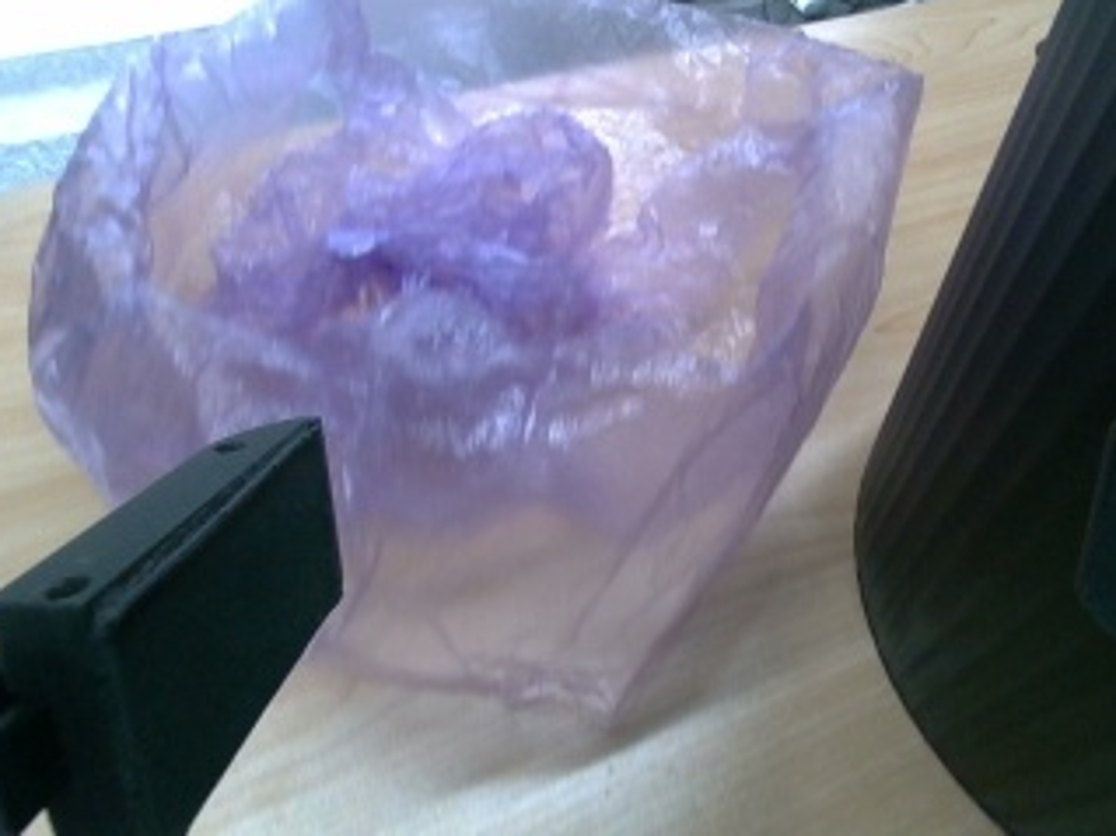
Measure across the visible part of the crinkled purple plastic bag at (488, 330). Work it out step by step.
True span ≈ 19.3 cm
Edge pixels: (47, 233), (818, 404)
Apparent span = sqrt((818 - 47)^2 + (404 - 233)^2) = 790 px
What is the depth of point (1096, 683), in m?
0.144
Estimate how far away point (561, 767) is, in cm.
20.1
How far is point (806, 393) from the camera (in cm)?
18.2
